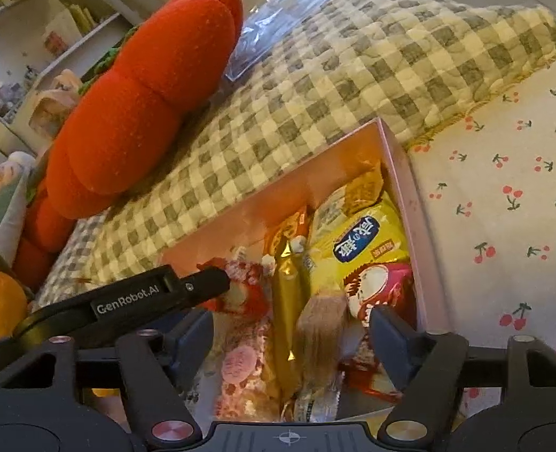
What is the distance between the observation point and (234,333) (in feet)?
0.87

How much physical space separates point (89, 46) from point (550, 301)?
1767mm

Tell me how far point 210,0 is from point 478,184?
339 millimetres

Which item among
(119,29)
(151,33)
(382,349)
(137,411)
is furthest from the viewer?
(119,29)

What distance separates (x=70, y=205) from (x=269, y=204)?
275 mm

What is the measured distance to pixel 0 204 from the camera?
61.9cm

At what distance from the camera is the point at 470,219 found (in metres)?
0.22

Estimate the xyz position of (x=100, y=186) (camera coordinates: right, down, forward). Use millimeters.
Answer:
(-195, -42, 406)

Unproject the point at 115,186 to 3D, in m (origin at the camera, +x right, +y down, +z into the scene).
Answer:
(-0.179, -0.043, 0.412)

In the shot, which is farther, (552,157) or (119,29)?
(119,29)

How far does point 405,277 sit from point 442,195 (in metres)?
0.09

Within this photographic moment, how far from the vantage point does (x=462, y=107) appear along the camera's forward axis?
0.913ft

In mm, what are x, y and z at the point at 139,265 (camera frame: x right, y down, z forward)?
(-154, 44, 422)

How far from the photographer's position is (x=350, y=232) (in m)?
0.25

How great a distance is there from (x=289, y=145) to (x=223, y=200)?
0.08 metres

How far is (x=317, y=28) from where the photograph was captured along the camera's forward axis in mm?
385

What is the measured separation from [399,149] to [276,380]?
178 millimetres

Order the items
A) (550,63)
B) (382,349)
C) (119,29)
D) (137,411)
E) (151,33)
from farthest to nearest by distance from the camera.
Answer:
(119,29) → (151,33) → (550,63) → (382,349) → (137,411)

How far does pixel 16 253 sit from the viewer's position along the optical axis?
0.65m

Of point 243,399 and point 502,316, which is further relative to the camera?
point 243,399

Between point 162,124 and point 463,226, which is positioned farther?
point 162,124

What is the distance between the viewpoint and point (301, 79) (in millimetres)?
338

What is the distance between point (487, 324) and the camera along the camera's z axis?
178mm
